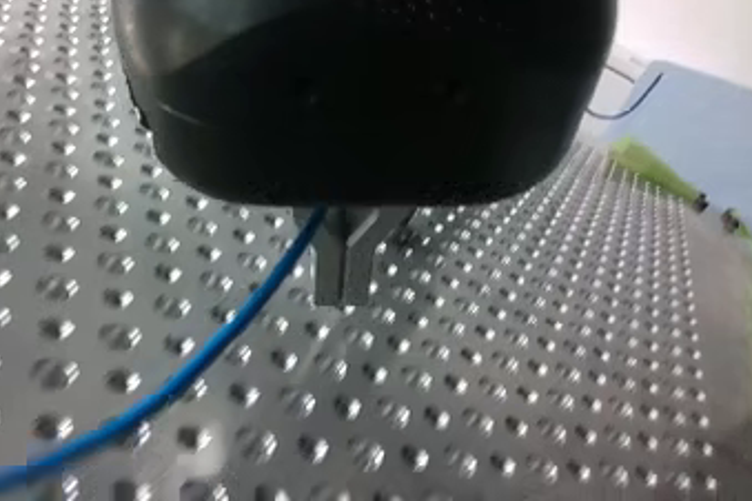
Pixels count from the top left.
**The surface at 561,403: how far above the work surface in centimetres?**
0.0 cm

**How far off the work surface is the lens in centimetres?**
10.5 cm

